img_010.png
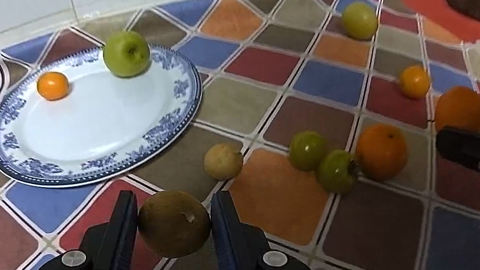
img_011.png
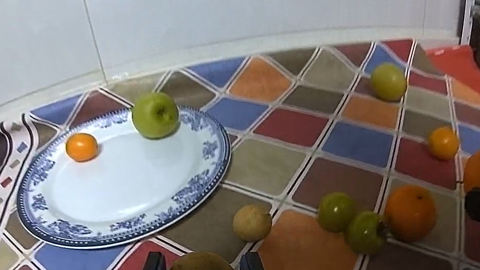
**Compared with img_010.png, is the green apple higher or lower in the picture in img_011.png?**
Lower.

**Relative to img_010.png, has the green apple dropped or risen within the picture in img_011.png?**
Dropped.

